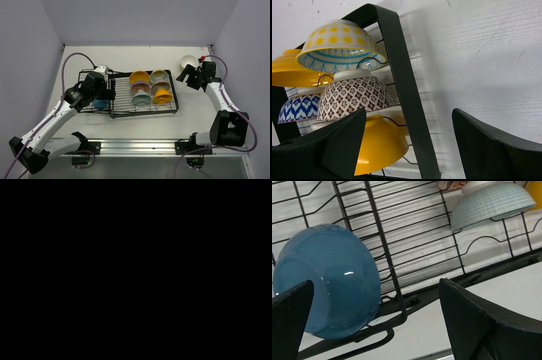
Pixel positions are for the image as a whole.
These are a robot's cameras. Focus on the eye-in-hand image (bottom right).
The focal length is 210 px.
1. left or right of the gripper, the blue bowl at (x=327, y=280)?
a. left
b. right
a
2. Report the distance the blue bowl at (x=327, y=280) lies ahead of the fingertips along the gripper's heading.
1.3 centimeters
